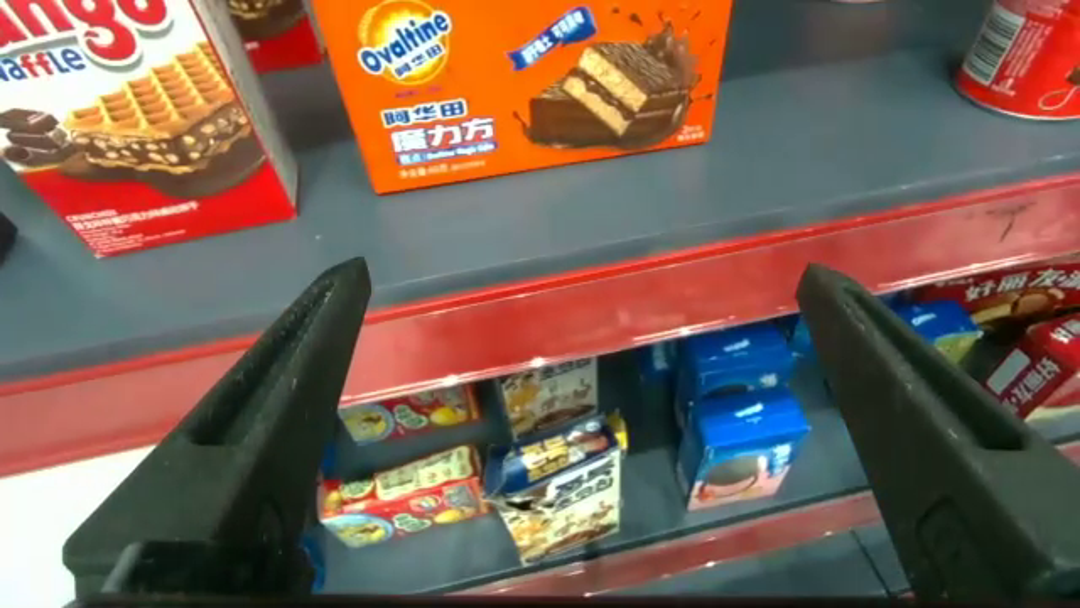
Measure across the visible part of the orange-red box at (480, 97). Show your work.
True span ≈ 16.3 cm
Opposite edges: (343, 97), (716, 97)
Span in the image = 716 - 343 = 373 px
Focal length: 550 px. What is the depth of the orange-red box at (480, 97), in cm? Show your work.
Depth = focal length * true span / span in the image = 550 * 16.3 / 373 = 24.0 cm
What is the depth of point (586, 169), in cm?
26.3
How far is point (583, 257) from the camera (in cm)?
22.8
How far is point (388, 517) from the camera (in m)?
0.463
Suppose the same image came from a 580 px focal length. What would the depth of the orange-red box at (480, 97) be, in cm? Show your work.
Depth = focal length * true span / span in the image = 580 * 16.3 / 373 = 25.3 cm
